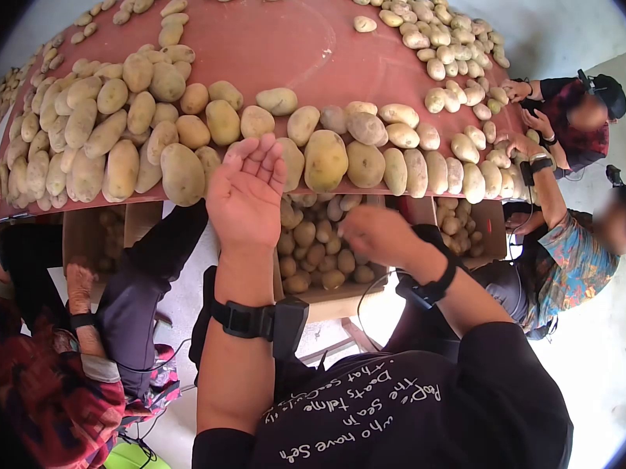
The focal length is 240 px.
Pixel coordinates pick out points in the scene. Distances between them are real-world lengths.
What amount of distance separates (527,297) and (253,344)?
81.0cm

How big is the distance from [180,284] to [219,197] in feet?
2.138

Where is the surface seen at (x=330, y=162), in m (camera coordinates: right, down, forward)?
(0.026, -0.108, 0.349)

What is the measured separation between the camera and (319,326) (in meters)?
0.812

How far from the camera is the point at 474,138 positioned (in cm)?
45.5

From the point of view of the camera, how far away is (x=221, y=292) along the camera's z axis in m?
0.239

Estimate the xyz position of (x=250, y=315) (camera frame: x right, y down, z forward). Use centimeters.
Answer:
(-6.4, 8.2, 23.1)

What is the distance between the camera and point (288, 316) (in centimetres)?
23.4

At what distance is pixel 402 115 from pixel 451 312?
0.370 meters

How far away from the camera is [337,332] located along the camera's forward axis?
2.645 ft

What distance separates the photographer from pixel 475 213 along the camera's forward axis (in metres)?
0.847

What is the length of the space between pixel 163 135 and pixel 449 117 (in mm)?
611

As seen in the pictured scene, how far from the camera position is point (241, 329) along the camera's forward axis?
22.9 centimetres

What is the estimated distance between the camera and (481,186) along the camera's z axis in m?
0.436

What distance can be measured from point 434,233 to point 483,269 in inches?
8.78

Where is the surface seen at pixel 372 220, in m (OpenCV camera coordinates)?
(0.085, -0.020, 0.339)

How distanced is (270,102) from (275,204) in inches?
8.06

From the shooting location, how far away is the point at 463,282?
1.006 ft
